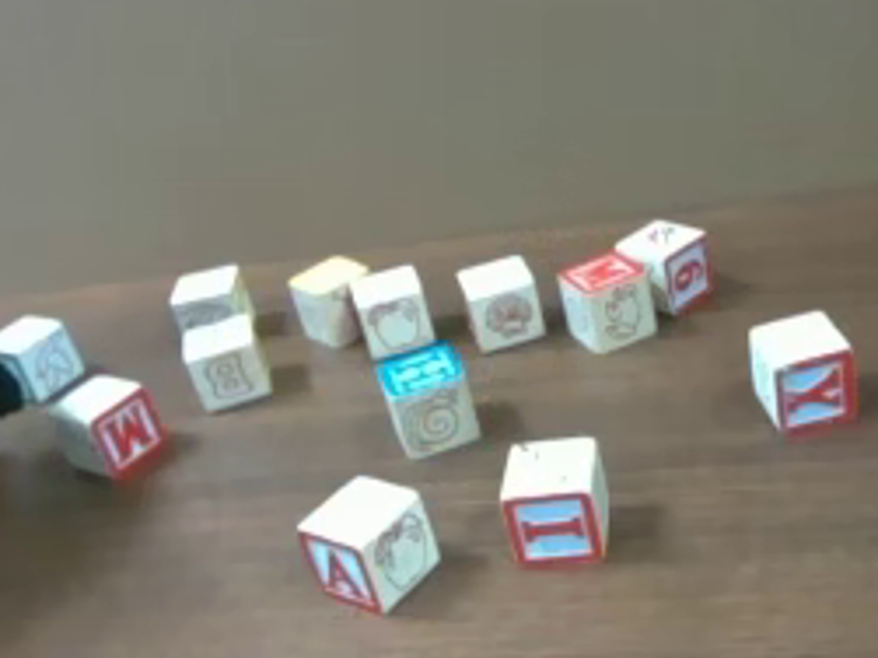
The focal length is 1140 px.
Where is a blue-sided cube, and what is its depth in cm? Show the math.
Location: (425, 379)
Endpoints: (414, 350), (447, 450)
Size in the image = sqrt((447 - 414)**2 + (450 - 350)**2) = 105 px
Physical size ~ 4.1 cm
Distance from the camera = focal length * physical size / size in the image = 1140 * 4.1 / 105 = 44.5 cm
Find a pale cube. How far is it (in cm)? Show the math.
Location: (799, 351)
Endpoints: (792, 320), (817, 430)
Size in the image = sqrt((817 - 792)**2 + (430 - 320)**2) = 113 px
Physical size ~ 4.0 cm
Distance from the camera = focal length * physical size / size in the image = 1140 * 4.0 / 113 = 40.4 cm
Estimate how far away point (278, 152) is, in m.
0.607
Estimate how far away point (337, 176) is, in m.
0.612
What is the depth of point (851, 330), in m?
0.465
